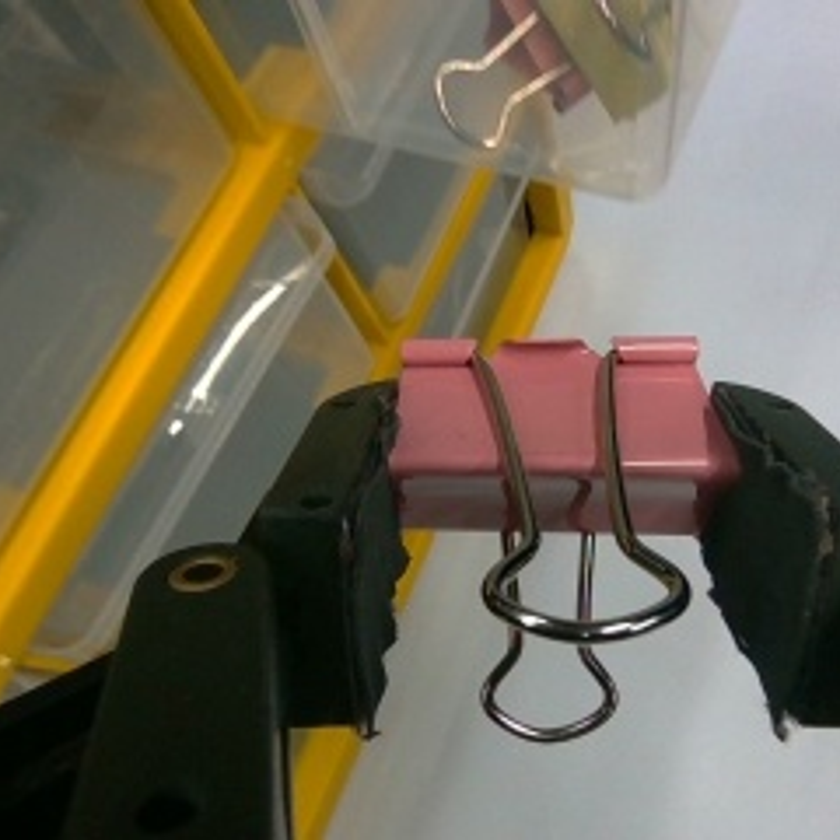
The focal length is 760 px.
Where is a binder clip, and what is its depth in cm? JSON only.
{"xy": [593, 43], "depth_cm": 12.2}
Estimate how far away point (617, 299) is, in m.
0.39
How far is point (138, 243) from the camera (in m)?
0.15
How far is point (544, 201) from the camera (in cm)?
36.3
